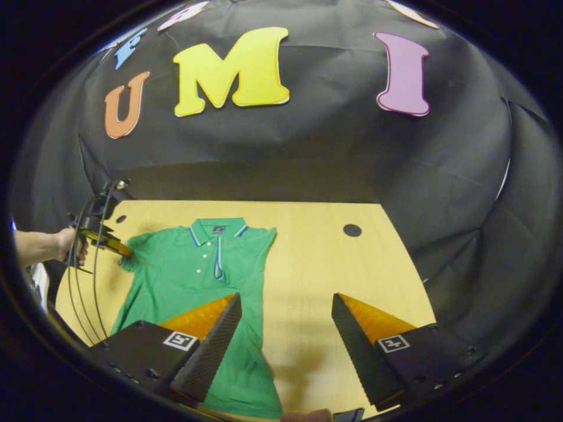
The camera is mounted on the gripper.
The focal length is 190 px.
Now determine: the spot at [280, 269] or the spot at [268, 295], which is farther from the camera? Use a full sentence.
Seen from the camera, of the spot at [280, 269] and the spot at [268, 295] the further one is the spot at [280, 269].
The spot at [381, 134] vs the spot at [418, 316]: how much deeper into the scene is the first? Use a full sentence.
Measured from the camera, the spot at [381, 134] sits behind the spot at [418, 316] by 16.6 centimetres.
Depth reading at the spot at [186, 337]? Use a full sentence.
Relative to the camera, the spot at [186, 337] sits at a depth of 6.3 centimetres.
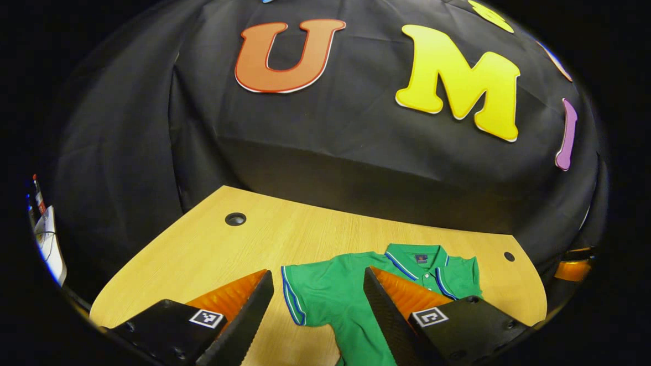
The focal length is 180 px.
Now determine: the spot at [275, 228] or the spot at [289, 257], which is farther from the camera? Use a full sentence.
Seen from the camera, of the spot at [275, 228] and the spot at [289, 257] the further one is the spot at [275, 228].
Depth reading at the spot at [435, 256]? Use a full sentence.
Relative to the camera, the spot at [435, 256] sits at a depth of 29.1 centimetres.
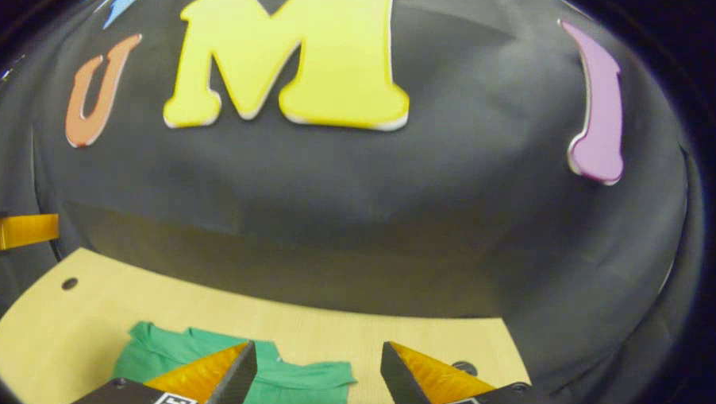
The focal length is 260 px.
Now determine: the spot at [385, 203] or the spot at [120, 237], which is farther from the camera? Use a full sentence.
Seen from the camera, of the spot at [385, 203] and the spot at [120, 237] the further one is the spot at [120, 237].
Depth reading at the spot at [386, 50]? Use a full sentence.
Relative to the camera, the spot at [386, 50] sits at a depth of 24.7 centimetres.
